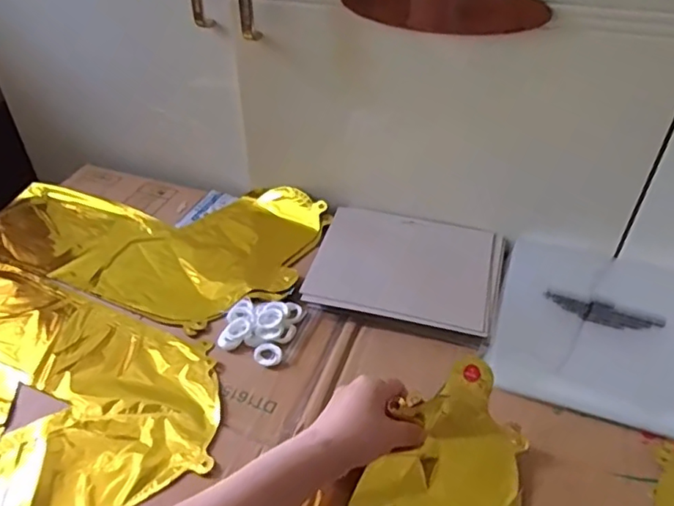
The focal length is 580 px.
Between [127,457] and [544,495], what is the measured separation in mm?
349

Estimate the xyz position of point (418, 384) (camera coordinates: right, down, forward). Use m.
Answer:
(0.077, 0.125, 0.553)

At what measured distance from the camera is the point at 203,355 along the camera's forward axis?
1.877 feet

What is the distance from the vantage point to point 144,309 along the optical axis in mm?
625

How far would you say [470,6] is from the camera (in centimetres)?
55.4

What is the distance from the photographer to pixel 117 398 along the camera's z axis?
535 millimetres

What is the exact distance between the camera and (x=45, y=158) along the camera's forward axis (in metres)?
1.07

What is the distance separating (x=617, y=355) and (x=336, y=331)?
27.9 cm

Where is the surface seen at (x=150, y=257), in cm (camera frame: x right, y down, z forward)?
(-22.2, 0.6, 67.6)

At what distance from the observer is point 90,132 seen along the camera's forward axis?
1084 mm

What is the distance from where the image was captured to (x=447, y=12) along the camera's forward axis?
0.56 metres

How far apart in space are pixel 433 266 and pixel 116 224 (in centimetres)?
40.4

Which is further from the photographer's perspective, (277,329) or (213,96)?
(213,96)

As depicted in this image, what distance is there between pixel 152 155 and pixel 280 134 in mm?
547

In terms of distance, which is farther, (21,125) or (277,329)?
(21,125)

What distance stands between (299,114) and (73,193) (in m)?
0.35

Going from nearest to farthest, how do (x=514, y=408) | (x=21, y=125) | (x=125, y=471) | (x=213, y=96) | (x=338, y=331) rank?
(x=125, y=471), (x=514, y=408), (x=338, y=331), (x=21, y=125), (x=213, y=96)

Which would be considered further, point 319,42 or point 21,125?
point 21,125

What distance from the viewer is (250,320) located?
59.6 centimetres

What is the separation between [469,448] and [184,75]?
0.94 meters

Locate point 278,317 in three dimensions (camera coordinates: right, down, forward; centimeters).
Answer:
(-6.0, 6.7, 59.2)

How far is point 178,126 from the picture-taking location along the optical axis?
1.17 meters

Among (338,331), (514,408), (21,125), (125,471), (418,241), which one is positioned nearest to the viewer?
(125,471)
